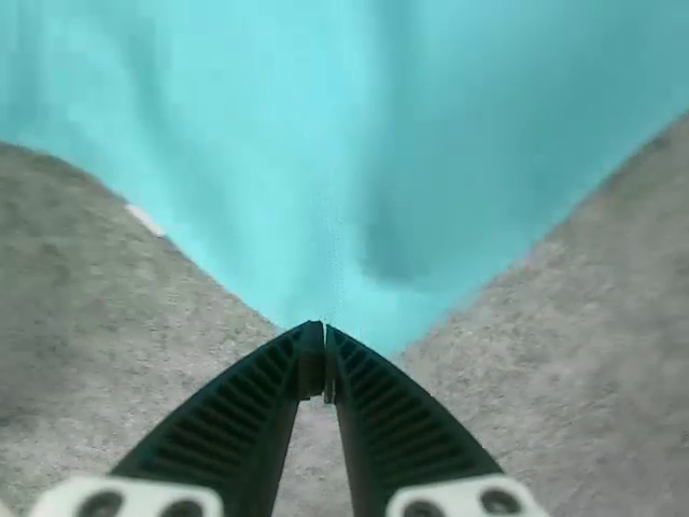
Give me the depth of the teal shirt at x=356, y=162. Roughly is fine. Say it as you would aloud.

fifteen centimetres

Could you figure out which of the surface at x=413, y=326 and the surface at x=390, y=203 is farther away?

the surface at x=413, y=326

Guess how far the surface at x=192, y=480 is from the lens. Roughly is fine. Say it as you would aloud.

eight centimetres

Camera-to-surface at x=17, y=397 range? Roughly is fine. Say it as you would aloud.

twenty-one centimetres

